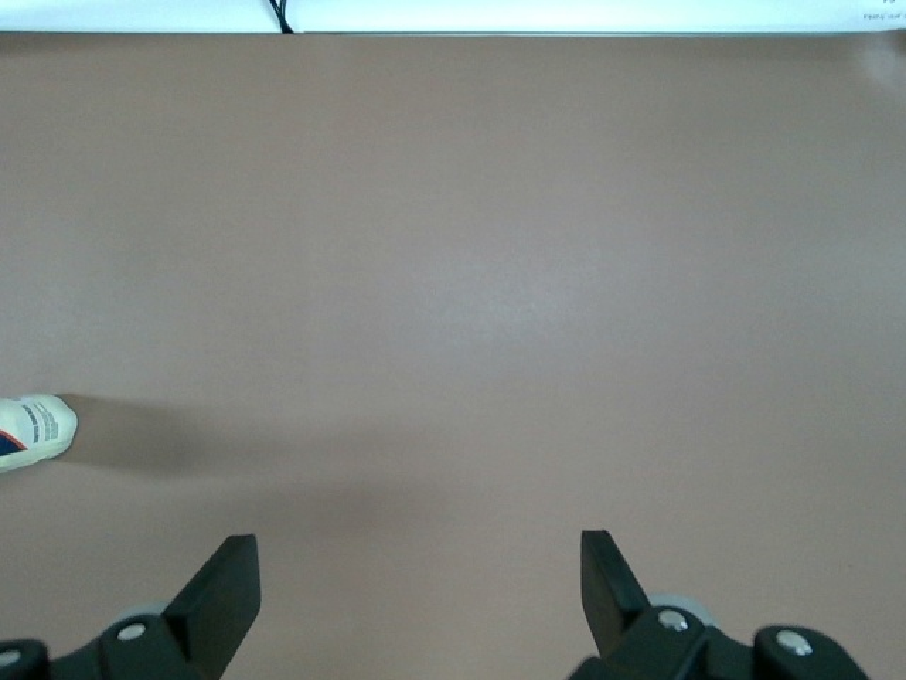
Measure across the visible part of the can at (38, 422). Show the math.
True span ≈ 6.9 cm
Endpoints: (38, 394), (38, 461)
Span in pixels = 461 - 394 = 67 px
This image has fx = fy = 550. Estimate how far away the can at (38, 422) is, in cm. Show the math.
Depth = focal length × true span / span in pixels = 550 × 6.9 / 67 = 56.6 cm
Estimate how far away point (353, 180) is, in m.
0.628
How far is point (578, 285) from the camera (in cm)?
63.9
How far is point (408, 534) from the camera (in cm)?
62.3
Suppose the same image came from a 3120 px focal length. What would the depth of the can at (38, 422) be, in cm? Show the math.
Depth = focal length × true span / span in pixels = 3120 × 6.9 / 67 = 321.3 cm
